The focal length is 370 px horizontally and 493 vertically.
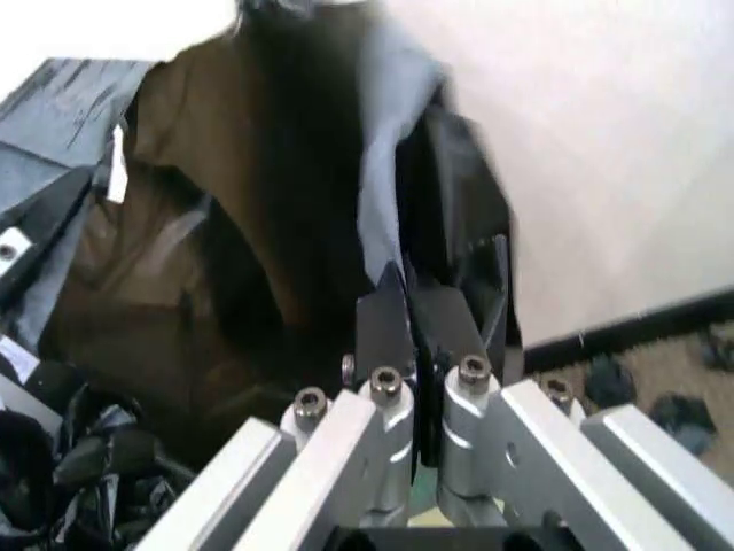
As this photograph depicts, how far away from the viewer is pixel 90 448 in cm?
72.7

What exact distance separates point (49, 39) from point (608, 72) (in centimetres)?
67.9

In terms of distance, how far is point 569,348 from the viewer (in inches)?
24.17

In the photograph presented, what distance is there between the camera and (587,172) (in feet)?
1.503

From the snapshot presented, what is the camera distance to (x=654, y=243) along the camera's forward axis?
0.492 m

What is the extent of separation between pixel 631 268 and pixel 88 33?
0.759m

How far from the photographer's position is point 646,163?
17.29 inches

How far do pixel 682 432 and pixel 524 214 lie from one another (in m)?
0.301

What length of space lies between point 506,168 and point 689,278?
0.958 feet

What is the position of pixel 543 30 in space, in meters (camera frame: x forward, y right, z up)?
(0.386, 0.188, 0.195)

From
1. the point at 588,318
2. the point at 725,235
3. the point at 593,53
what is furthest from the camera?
the point at 588,318

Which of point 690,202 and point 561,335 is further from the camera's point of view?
point 561,335

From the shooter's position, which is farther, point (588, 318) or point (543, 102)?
point (588, 318)

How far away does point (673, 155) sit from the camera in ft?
1.409

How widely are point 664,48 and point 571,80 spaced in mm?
85

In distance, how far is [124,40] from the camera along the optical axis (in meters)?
0.465

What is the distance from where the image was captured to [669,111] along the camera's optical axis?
1.333 feet

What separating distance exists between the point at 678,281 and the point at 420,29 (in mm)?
446

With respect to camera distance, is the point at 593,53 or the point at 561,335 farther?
the point at 561,335

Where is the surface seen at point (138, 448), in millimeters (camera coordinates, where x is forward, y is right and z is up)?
(788, -481, -271)

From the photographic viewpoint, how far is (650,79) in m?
0.393

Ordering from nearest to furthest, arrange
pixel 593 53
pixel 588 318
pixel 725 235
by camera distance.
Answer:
pixel 593 53
pixel 725 235
pixel 588 318

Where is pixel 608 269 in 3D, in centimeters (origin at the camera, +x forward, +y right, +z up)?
(52.5, 34.8, 1.0)
